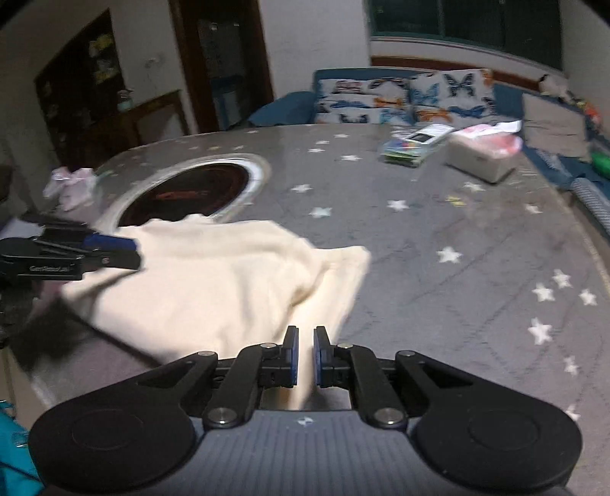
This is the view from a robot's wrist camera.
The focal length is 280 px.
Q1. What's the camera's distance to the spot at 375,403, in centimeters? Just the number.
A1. 6.0

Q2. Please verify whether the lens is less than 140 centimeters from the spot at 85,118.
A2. no

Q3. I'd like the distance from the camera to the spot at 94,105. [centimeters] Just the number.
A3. 244.3

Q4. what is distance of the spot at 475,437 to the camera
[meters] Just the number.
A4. 0.042

